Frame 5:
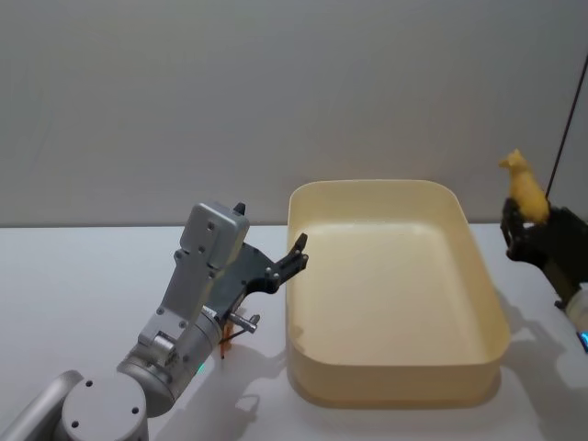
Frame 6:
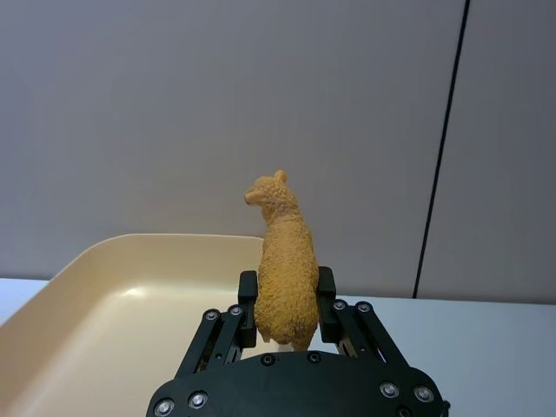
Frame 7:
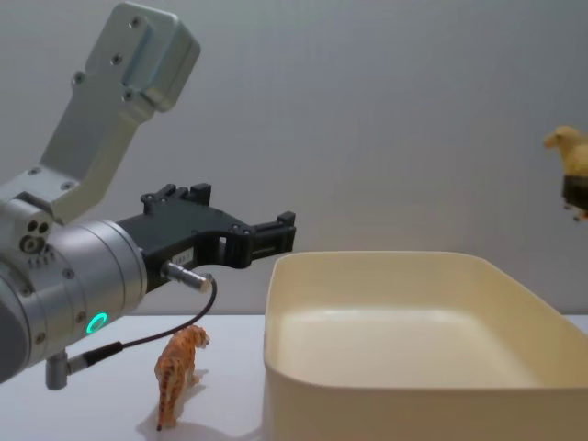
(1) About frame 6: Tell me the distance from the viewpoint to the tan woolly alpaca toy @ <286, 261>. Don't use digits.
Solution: one hundred fifty millimetres
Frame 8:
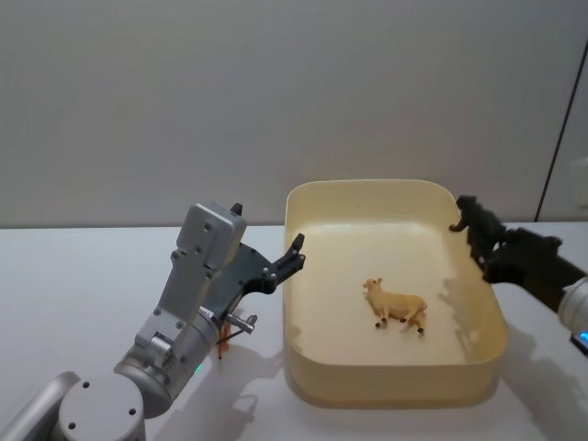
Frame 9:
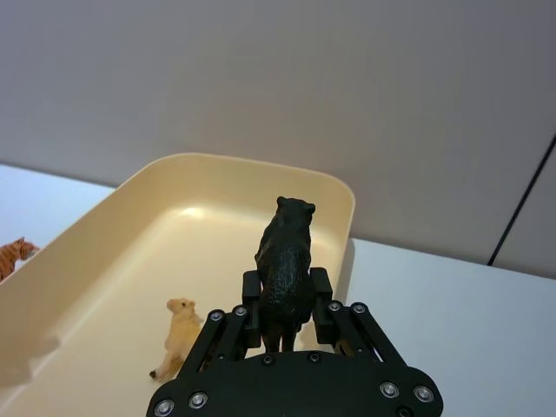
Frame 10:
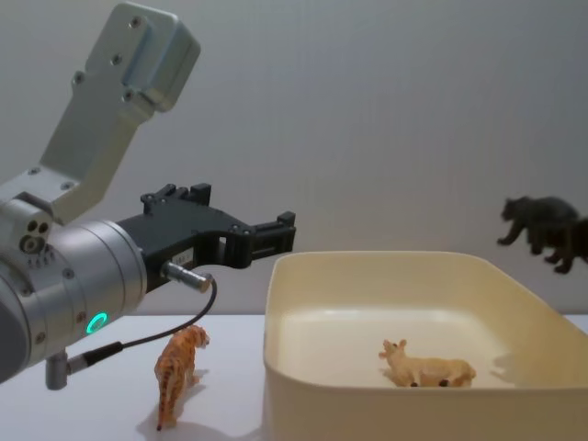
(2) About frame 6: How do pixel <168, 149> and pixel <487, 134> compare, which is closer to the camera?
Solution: pixel <487, 134>
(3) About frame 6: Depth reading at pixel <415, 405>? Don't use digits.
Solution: eighty-five millimetres
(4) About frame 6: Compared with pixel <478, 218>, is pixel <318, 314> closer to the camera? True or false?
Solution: true
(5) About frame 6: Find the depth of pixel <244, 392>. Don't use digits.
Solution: ninety millimetres
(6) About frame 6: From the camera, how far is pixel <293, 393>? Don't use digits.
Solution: eighty-nine millimetres
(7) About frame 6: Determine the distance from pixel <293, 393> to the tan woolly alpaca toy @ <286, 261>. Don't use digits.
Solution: sixty-six millimetres
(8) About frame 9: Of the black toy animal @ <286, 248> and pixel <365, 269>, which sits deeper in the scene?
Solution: pixel <365, 269>
